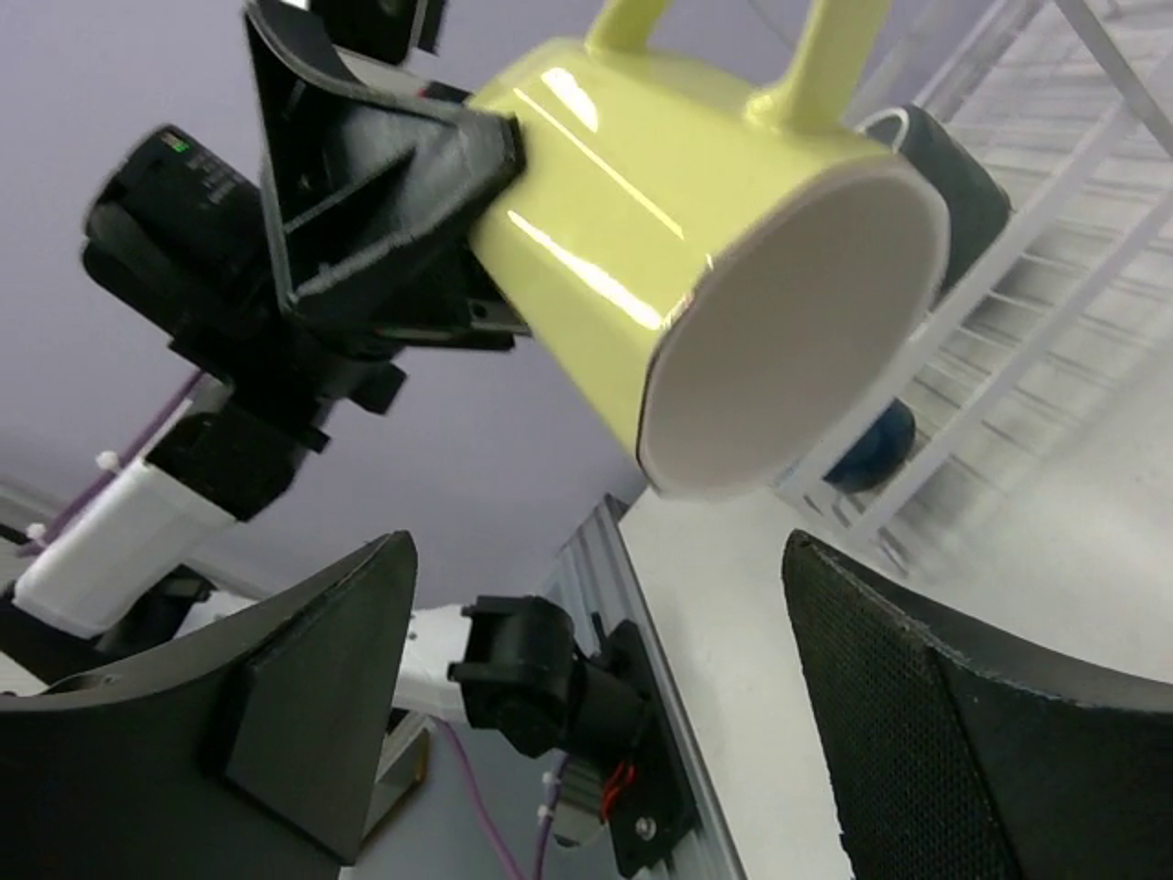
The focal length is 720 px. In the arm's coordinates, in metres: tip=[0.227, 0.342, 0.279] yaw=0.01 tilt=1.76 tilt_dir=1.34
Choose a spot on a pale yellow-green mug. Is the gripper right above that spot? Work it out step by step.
Pale yellow-green mug: pixel (719, 255)
Spot straight below the gripper: below the picture
Gap right in the picture ≈ 0.058 m
Gap up in the picture ≈ 0.001 m
Picture right, in the arm's axes = (cos(yaw), sin(yaw)) = (cos(0.01), sin(0.01)) = (1.000, 0.010)
Picture up, in the arm's axes = (-sin(yaw), cos(yaw)) = (-0.010, 1.000)
Move = gap right × picture right + gap up × picture up = 0.058 × (1.000, 0.010) + 0.001 × (-0.010, 1.000) = (0.058, 0.002) m
New position = tip + move = (0.227, 0.342) + (0.058, 0.002) = (0.285, 0.344) m
Length of the move = √(0.058² + 0.002²) = 0.058 m
Lined up (within 0.02 m)? 0.058 ≥ 0.02, so no
